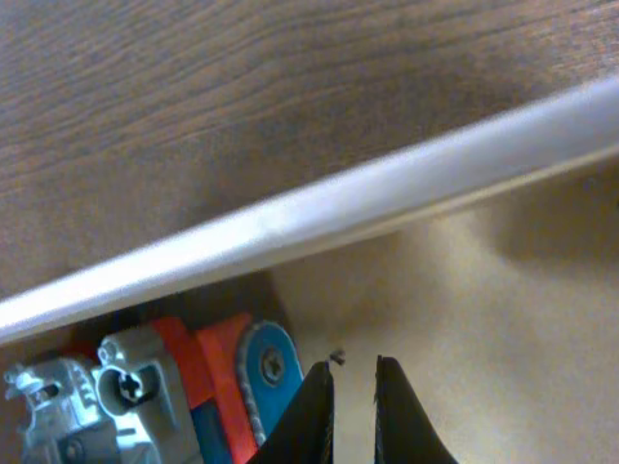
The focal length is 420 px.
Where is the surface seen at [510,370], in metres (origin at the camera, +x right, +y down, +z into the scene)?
(0.059, 0.040, 0.117)

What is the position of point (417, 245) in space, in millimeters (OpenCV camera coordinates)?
(33, 4, 127)

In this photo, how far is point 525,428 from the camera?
11.6cm

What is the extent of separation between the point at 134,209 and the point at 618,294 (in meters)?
0.177

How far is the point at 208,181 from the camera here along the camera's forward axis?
0.164m

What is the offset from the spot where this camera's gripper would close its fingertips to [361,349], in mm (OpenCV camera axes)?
(10, 5, 45)

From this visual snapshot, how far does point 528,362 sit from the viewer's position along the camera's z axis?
11.5cm

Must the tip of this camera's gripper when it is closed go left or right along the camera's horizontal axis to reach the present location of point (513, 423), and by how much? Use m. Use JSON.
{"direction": "right", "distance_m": 0.053}

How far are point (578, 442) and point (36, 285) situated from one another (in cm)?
24.3

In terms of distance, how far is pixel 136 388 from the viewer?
0.110 metres

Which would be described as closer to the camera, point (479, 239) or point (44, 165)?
point (479, 239)

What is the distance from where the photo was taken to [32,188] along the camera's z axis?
21.9 cm

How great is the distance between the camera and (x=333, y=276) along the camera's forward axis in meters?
0.141

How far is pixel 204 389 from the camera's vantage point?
120 mm

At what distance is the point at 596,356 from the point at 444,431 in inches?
1.98

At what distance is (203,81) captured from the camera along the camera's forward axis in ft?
0.531

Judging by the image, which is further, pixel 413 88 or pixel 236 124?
pixel 236 124

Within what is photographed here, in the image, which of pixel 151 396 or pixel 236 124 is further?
pixel 236 124

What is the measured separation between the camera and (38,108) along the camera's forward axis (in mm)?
213

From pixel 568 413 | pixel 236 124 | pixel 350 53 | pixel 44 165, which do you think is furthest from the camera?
pixel 44 165

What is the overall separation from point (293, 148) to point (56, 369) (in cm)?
9.5

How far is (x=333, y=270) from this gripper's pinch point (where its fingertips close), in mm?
51

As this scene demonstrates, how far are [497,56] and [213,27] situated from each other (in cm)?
10.3

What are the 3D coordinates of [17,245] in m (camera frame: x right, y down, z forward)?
(-0.151, 0.007, 0.228)

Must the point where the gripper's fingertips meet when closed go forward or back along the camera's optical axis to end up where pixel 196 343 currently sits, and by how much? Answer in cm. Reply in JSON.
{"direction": "forward", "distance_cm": 2.9}

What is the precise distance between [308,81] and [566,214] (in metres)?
0.089

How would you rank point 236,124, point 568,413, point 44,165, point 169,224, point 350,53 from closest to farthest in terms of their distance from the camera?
point 568,413, point 350,53, point 236,124, point 169,224, point 44,165
